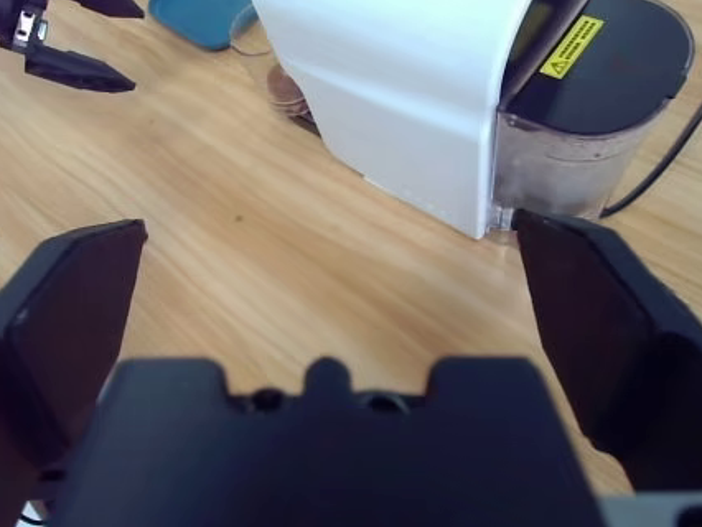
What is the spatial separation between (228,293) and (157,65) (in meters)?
0.337

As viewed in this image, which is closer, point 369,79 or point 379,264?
point 369,79

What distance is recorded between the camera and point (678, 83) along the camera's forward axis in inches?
9.73

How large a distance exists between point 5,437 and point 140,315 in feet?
1.345

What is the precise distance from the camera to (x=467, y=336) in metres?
0.388

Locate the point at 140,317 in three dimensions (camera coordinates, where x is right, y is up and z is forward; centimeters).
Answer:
(-19.9, -5.1, 45.7)

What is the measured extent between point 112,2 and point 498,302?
42.9cm

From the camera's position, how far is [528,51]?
27.1 cm

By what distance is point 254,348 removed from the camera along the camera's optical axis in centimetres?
42.2

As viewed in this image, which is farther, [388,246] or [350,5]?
[388,246]

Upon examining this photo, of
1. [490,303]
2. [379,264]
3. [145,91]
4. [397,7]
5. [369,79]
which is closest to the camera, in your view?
[397,7]

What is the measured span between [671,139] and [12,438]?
483 mm

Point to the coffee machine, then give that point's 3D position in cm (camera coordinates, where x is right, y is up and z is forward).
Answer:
[402,45], at (2.9, 12.3, 27.2)

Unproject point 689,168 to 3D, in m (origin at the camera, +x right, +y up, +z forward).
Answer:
(0.273, 0.077, 0.401)

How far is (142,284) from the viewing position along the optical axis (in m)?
0.472

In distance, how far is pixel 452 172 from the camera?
1.123 feet

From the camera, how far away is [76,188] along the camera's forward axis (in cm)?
54.1

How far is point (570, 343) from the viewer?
0.098 m
